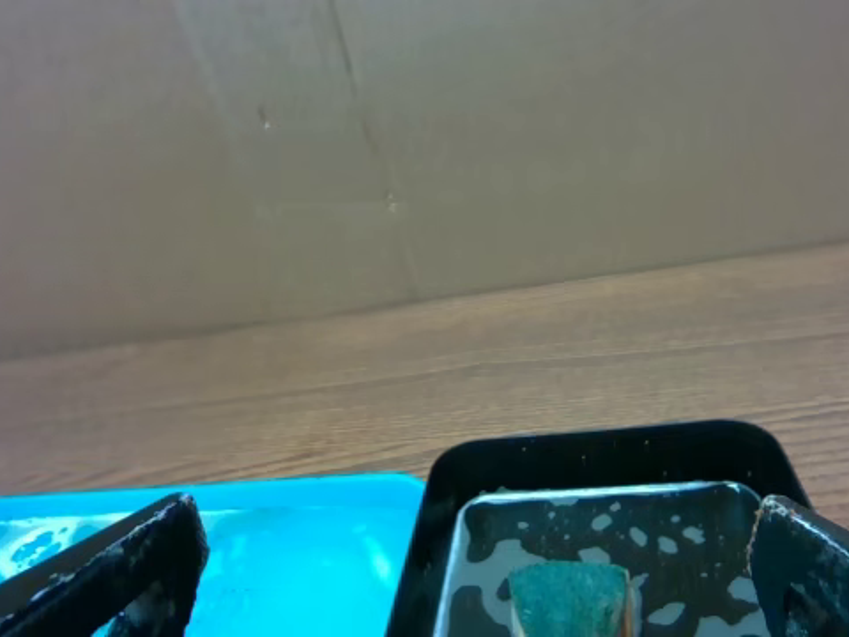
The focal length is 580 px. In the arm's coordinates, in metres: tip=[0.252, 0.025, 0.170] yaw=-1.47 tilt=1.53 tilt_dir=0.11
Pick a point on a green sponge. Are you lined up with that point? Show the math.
Green sponge: at (572, 598)
Where the gripper would land if it went straight down: below the picture
Error right in the picture ≈ 0.012 m
Error up in the picture ≈ 0.095 m
Picture right, in the arm's axes = (cos(yaw), sin(yaw)) = (cos(-1.47), sin(-1.47)) = (0.101, -0.995)
Picture up, in the arm's axes = (-sin(yaw), cos(yaw)) = (0.995, 0.101)
Move = error right · picture right + error up · picture up = 0.012 · (0.101, -0.995) + 0.095 · (0.995, 0.101) = (0.096, -0.002) m
New position = tip + move = (0.252, 0.025) + (0.096, -0.002) = (0.348, 0.023) m
Length of the move = √(0.096² + (-0.002)²) = 0.096 m
Lined up (within 0.02 m)? 0.096 ≥ 0.02, so no
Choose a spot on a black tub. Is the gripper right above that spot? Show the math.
Black tub: at (623, 455)
Where the gripper would land if it went straight down: below the picture
Error right in the picture ≈ 0.053 m
Error up in the picture ≈ 0.189 m
Picture right, in the arm's axes = (cos(yaw), sin(yaw)) = (cos(-1.47), sin(-1.47)) = (0.101, -0.995)
Picture up, in the arm's axes = (-sin(yaw), cos(yaw)) = (0.995, 0.101)
Move = error right · picture right + error up · picture up = 0.053 · (0.101, -0.995) + 0.189 · (0.995, 0.101) = (0.193, -0.034) m
New position = tip + move = (0.252, 0.025) + (0.193, -0.034) = (0.445, -0.009) m
Length of the move = √(0.193² + (-0.034)²) = 0.196 m
Lined up (within 0.02 m)? 0.196 ≥ 0.02, so no
